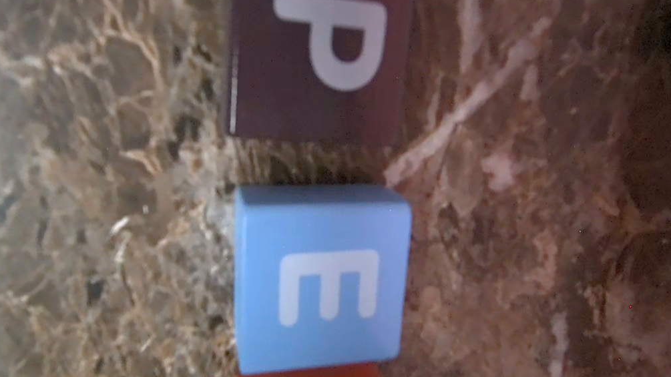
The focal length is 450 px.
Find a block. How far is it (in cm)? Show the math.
Pixel: (324, 239)
Opposite edges: (234, 279), (405, 279)
Apparent size = 405 - 234 = 171 px
Actual size ≈ 3.1 cm
Depth = focal length × actual size / apparent size = 450 × 3.1 / 171 = 8.2 cm
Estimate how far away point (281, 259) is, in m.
0.075
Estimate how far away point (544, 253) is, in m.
0.107
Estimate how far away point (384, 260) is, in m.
0.081
